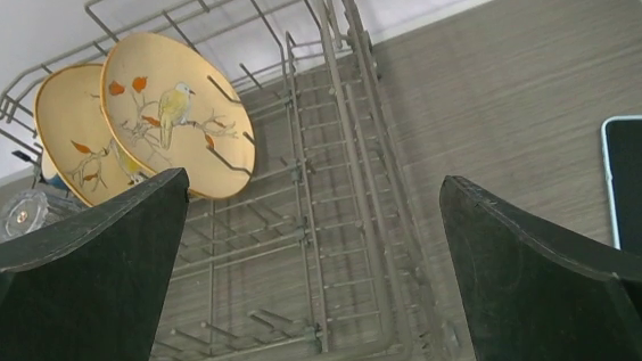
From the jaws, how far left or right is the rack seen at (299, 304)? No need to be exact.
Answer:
Left: 2 cm.
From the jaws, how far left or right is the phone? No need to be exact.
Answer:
Right: 30 cm.
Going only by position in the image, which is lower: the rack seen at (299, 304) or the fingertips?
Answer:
The rack seen at (299, 304).
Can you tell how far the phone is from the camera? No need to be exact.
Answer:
41 cm.
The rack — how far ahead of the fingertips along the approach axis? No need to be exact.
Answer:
8 cm.
